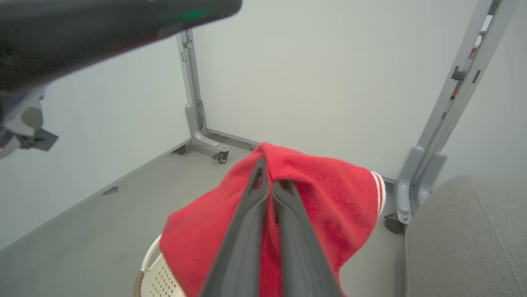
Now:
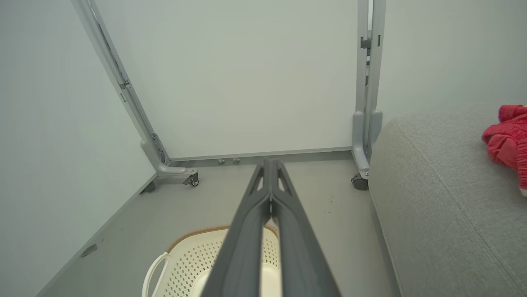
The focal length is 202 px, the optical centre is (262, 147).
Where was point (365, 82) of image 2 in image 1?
[441, 118]
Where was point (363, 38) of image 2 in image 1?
[458, 69]
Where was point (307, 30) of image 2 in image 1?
[396, 40]
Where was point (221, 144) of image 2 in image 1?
[259, 131]
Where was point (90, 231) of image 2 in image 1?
[117, 174]
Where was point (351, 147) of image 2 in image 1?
[396, 182]
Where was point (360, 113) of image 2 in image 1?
[421, 149]
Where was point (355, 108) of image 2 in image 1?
[418, 142]
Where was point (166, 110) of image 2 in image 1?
[218, 82]
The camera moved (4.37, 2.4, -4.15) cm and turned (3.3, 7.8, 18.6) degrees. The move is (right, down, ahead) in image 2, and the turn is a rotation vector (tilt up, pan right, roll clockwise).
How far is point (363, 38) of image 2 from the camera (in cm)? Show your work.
Match in image 1: (458, 69)
Lens distortion: too large to triangulate
Depth ≈ 67.1 cm
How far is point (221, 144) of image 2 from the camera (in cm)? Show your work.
Match in image 1: (259, 131)
Lens distortion: small
Without the rotation = (259, 131) rotated by (-3.3, -7.8, -18.6) degrees = (229, 149)
Disparity in x = 229 − 221 = 8 px, too small to triangulate
Depth ≈ 98.6 cm
